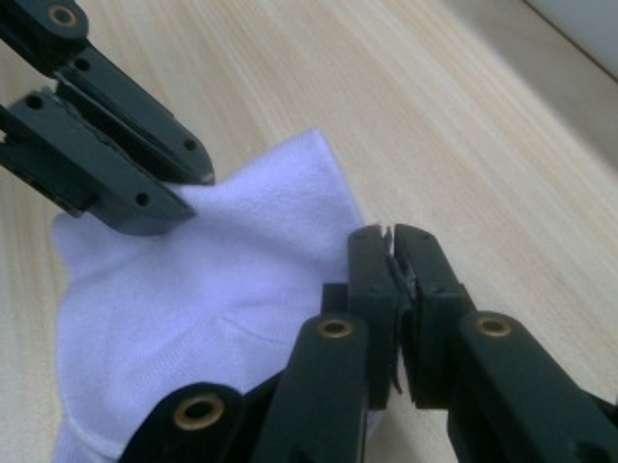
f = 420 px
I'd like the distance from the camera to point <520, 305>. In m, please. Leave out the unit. 0.119
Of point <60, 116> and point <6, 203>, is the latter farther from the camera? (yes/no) yes
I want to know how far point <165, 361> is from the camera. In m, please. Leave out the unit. 0.095
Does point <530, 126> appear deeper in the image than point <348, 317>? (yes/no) yes
